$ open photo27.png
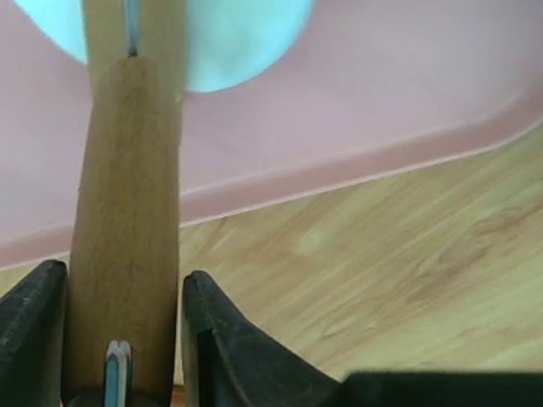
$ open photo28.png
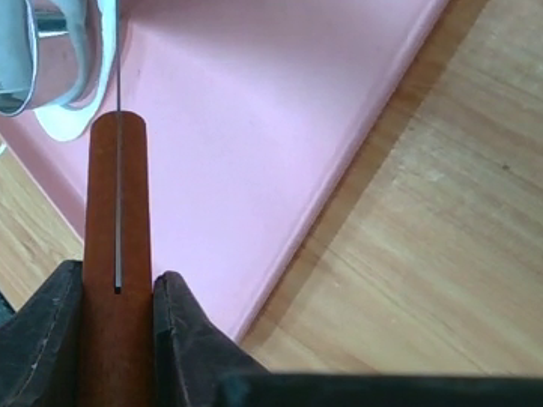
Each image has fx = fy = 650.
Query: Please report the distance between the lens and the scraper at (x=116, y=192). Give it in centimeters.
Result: 13.9 cm.
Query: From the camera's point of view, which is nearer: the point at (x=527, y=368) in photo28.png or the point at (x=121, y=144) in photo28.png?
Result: The point at (x=121, y=144) in photo28.png.
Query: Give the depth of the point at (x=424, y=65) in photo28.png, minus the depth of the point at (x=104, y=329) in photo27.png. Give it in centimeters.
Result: 7.5 cm.
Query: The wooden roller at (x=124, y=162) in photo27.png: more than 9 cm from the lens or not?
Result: Yes.
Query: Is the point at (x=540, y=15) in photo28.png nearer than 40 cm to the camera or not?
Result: Yes.
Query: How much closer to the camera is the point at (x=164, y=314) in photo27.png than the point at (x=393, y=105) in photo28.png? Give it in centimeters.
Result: 7.6 cm.
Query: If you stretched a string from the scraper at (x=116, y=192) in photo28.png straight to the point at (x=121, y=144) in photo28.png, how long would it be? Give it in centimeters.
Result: 1.6 cm.
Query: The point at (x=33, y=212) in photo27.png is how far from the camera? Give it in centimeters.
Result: 27.9 cm.
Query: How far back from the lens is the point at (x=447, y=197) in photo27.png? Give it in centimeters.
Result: 31.1 cm.
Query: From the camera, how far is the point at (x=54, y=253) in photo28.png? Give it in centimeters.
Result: 36.2 cm.
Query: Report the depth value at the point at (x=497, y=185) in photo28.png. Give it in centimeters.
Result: 19.1 cm.
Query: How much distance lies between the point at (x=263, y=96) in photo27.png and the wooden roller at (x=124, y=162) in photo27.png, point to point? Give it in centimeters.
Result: 11.2 cm.
